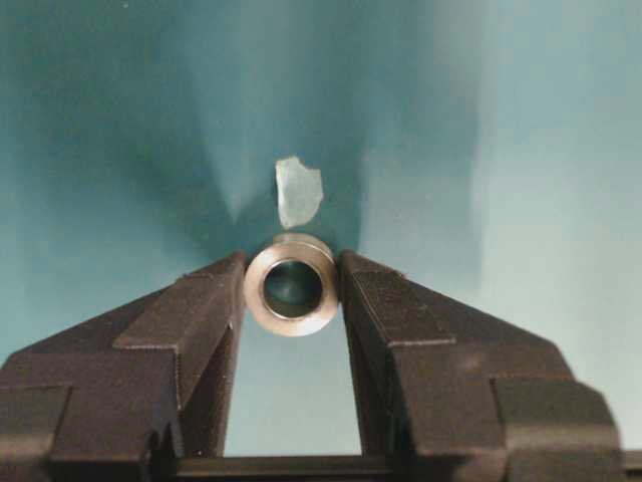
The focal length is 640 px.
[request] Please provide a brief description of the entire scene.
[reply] Two dark, blocky gripper jaws hold a small, hollow, metallic cylindrical piece between their tips. Beyond it, a pale, irregularly shaped fragment is visible against a smooth blue-green background.
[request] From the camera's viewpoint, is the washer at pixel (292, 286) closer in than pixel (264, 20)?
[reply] no
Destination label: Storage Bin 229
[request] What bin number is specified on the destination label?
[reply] The destination label specifies bin number 229.
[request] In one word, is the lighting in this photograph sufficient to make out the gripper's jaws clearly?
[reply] Yes
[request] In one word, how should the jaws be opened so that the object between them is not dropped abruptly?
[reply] Slowly
